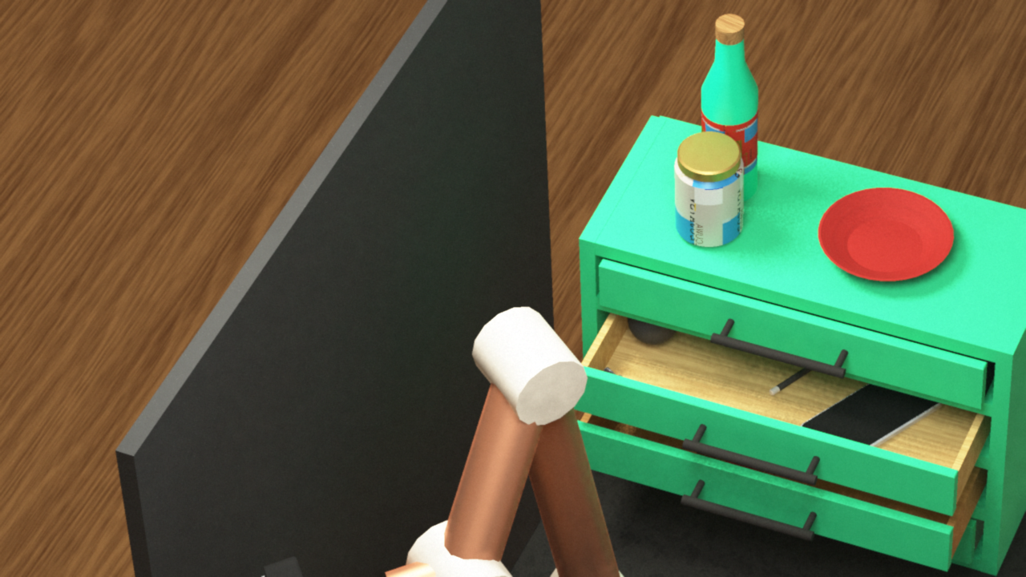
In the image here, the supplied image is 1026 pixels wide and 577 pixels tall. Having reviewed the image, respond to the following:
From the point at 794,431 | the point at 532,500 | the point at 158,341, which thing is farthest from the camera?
the point at 158,341

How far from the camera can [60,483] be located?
576.4 cm

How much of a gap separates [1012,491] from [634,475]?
0.409m

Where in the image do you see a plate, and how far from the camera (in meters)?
[886, 234], 4.209 meters

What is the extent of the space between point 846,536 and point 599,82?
2217mm

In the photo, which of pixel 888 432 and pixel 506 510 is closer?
pixel 506 510

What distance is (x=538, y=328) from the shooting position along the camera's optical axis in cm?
383.6

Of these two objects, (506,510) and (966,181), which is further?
(966,181)

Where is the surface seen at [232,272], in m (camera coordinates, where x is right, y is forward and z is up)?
(-0.429, 6.066, 0.025)

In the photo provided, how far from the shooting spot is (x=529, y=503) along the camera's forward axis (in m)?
5.023

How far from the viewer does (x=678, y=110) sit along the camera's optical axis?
20.641 feet

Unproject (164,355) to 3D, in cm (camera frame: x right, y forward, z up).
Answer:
(-52.3, 594.4, -10.0)

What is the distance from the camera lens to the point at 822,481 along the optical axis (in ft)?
14.083

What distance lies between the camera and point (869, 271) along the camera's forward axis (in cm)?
416.6

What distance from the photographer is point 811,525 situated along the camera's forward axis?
4.208 meters

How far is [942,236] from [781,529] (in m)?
0.354

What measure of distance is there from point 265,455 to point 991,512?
0.786m

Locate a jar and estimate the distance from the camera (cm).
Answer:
[708,189], 414.4 cm

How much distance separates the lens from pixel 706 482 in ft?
13.959
